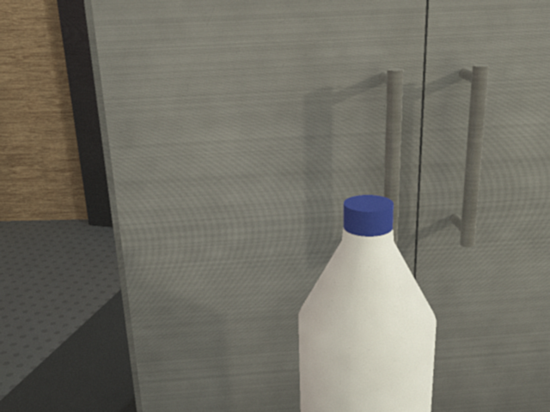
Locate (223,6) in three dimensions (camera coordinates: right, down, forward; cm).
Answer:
(-3.5, -13.8, 44.7)

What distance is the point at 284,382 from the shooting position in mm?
557

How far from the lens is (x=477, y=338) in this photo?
55.9 cm

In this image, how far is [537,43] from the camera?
0.475m

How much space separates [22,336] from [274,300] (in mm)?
1846

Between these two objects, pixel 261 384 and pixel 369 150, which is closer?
pixel 369 150

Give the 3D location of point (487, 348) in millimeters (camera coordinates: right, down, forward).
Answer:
(185, 124, 563)

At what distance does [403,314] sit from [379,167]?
0.479ft

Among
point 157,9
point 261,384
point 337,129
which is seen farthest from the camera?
point 261,384

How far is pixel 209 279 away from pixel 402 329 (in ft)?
0.608

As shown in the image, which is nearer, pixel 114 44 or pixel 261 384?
pixel 114 44

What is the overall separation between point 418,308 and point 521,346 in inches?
8.70

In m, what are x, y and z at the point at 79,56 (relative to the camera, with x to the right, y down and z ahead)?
(-0.835, -0.641, 2.770)

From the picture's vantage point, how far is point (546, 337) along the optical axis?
0.565 meters

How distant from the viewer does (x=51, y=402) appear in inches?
28.38

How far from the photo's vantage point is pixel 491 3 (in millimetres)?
462

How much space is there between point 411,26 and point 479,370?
1.002 ft

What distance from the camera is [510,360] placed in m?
0.570

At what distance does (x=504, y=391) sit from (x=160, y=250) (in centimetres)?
33.3

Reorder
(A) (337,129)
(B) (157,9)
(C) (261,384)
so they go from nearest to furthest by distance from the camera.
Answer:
(B) (157,9) < (A) (337,129) < (C) (261,384)

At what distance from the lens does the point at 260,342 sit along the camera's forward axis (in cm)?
54.1

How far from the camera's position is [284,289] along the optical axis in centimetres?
52.6
